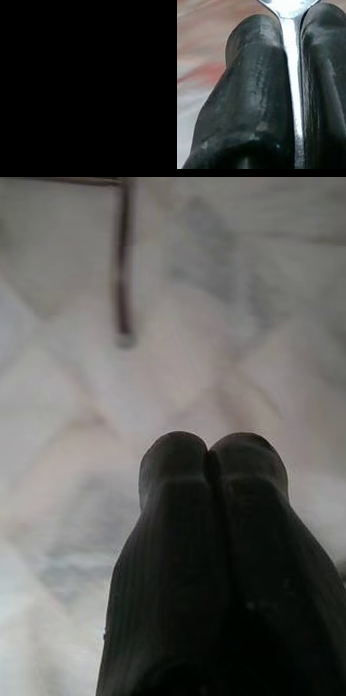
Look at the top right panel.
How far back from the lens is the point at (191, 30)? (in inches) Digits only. 18
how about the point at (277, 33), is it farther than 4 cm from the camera Yes.
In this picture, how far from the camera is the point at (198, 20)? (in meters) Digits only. 0.48
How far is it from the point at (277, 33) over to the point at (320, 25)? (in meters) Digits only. 0.01
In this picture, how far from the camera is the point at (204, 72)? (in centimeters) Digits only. 36
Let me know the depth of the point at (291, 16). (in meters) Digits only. 0.10
